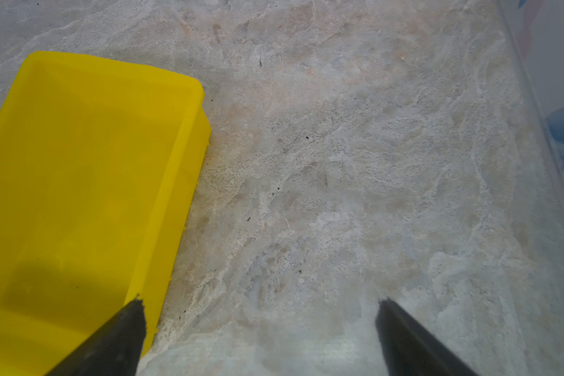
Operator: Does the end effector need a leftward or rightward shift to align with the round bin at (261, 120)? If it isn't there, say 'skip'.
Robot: skip
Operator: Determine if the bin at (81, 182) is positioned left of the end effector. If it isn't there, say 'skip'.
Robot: yes
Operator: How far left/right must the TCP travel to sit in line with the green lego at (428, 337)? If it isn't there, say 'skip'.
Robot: skip
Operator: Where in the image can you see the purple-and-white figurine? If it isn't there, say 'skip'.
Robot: skip
